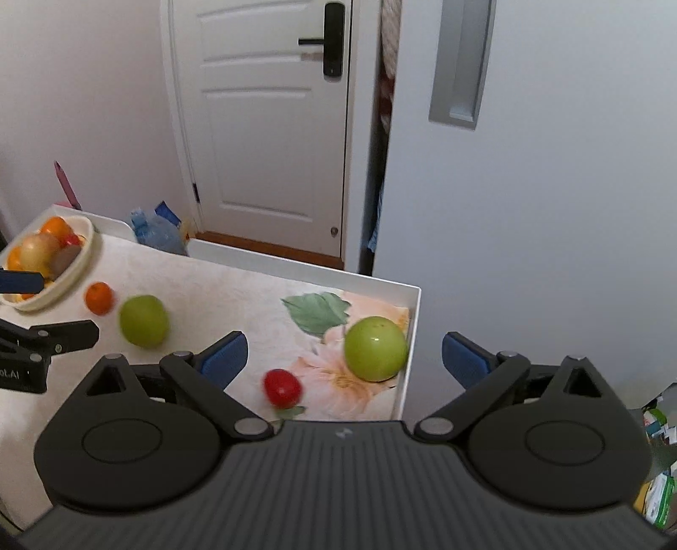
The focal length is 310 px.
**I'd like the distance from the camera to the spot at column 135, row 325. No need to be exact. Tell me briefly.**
Maybe 0.24 meters.

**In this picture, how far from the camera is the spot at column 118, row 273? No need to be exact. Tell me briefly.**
Close to 0.34 meters.

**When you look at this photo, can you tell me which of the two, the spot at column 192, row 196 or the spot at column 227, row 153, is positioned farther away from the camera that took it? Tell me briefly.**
The spot at column 192, row 196 lies farther out.

